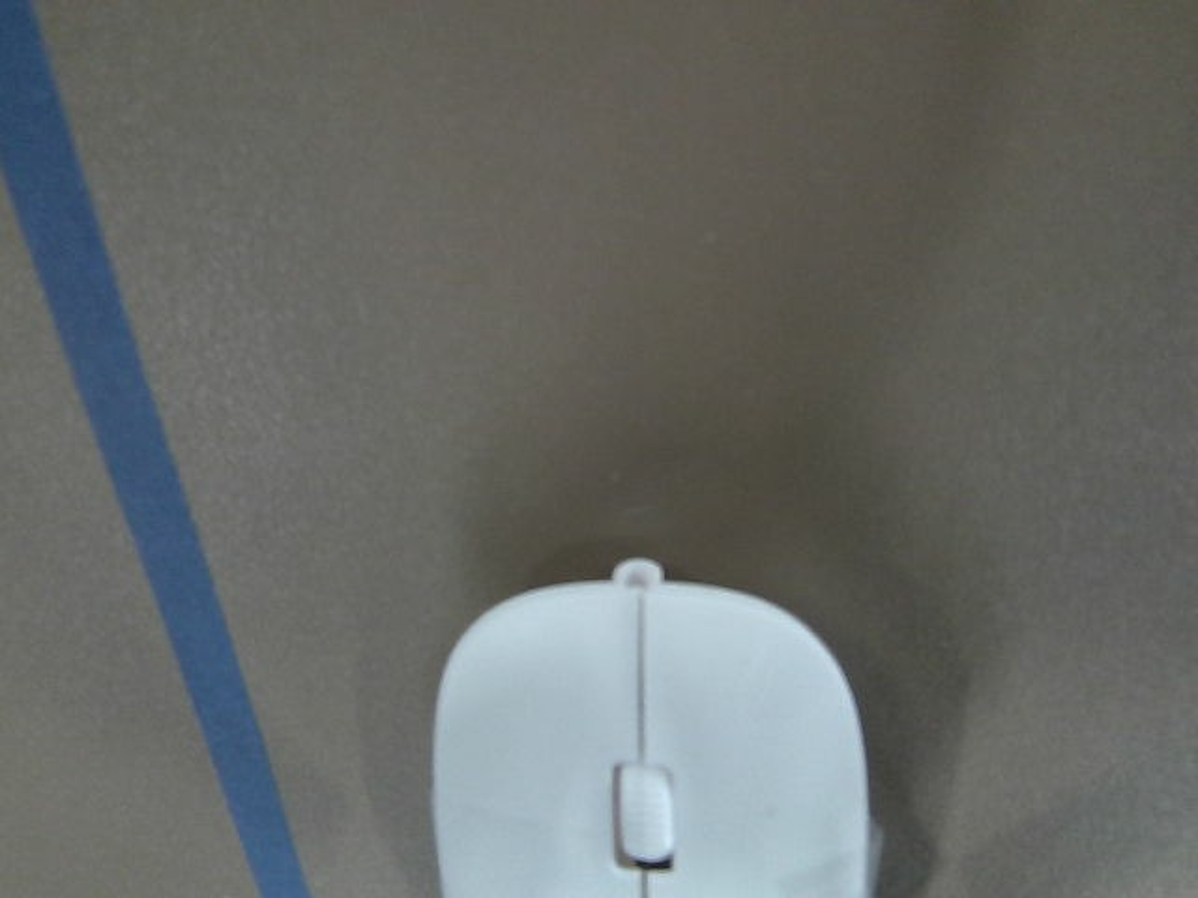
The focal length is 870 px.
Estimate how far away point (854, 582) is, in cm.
12.1
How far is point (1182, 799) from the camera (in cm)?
13.5
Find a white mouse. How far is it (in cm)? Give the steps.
Position in the image: (646, 738)
Edge pixels: (437, 728), (860, 728)
Apparent size = 860 - 437 = 423 px
Real size: about 5.8 cm
Depth = focal length * real size / apparent size = 870 * 5.8 / 423 = 11.9 cm
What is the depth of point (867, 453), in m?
0.111
